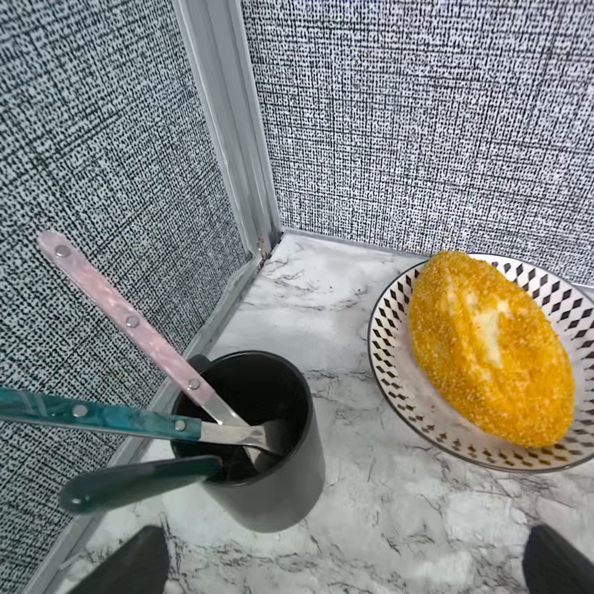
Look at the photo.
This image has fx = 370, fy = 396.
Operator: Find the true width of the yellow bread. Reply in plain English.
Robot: Around 93mm across.
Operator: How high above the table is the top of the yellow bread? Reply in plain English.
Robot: Its top is 82mm up.
